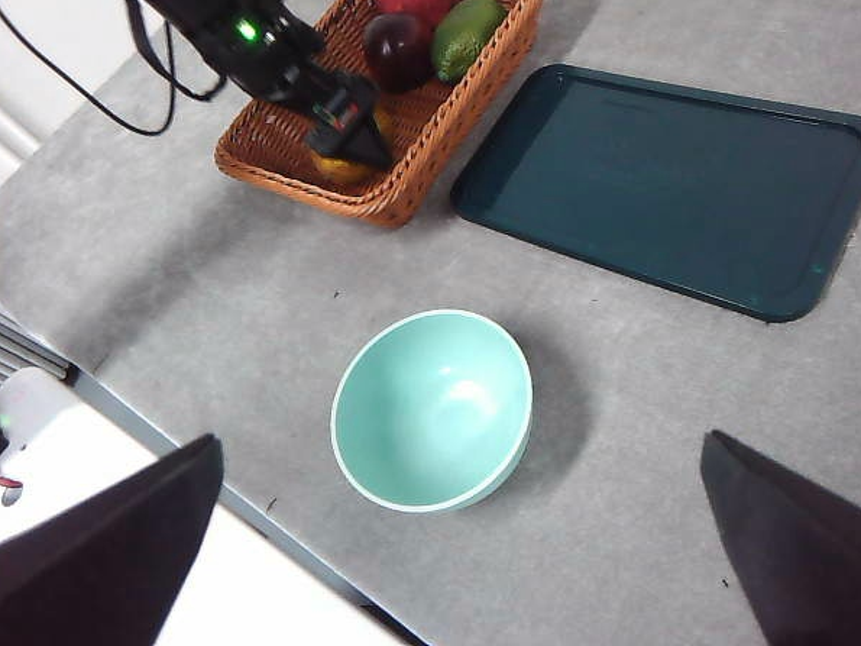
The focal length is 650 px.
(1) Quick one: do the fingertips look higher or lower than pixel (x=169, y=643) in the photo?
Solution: Higher
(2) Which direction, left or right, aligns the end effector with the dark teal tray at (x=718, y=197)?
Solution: Right
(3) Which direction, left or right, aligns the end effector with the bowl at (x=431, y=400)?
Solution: Left
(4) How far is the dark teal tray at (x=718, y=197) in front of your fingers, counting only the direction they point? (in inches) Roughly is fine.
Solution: 13 inches
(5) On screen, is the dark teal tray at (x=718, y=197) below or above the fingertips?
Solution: Above
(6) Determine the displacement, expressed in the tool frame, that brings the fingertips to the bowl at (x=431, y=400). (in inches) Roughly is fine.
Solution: 1 inch to the left; 6 inches down; 10 inches forward
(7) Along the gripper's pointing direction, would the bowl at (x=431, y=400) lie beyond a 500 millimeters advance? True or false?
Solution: False
